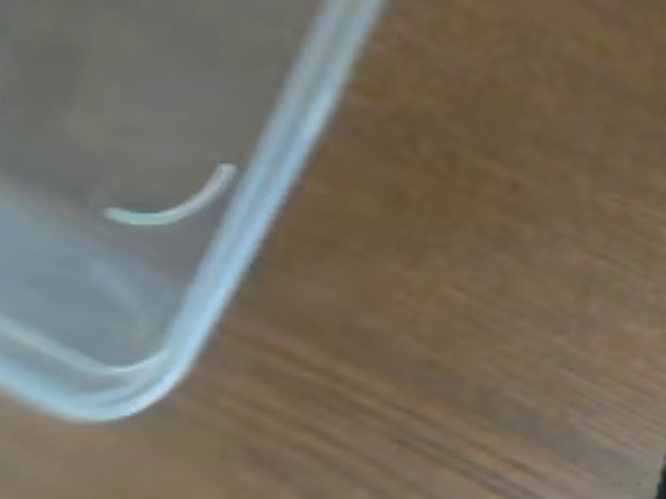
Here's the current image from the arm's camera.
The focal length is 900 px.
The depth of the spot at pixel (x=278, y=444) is 0.26 meters.
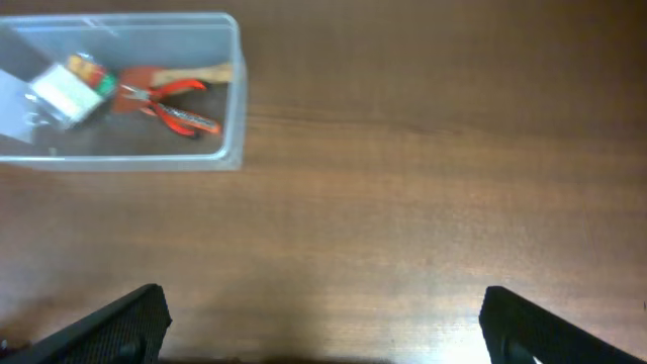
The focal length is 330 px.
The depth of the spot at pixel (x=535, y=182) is 0.44 meters.
